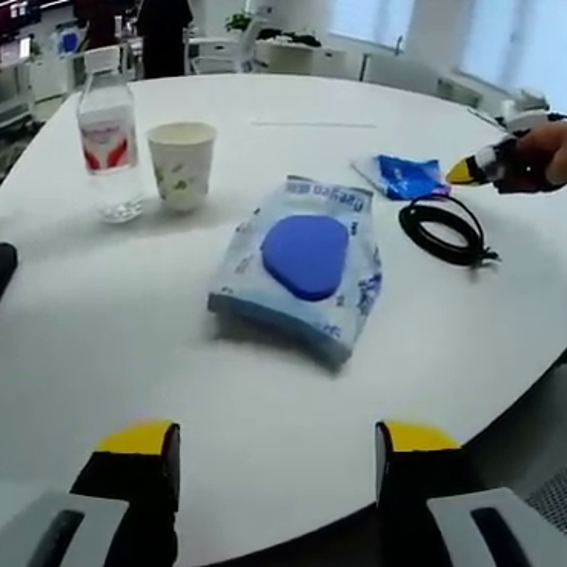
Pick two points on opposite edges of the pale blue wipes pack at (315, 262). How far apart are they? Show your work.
Real size ≈ 13.3 cm
Endpoints: (237, 227), (378, 291)
Size in the image = sqrt((378 - 237)^2 + (291 - 227)^2) = 155 px
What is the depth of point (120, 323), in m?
0.217
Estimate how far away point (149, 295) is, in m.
0.239
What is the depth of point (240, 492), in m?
0.149
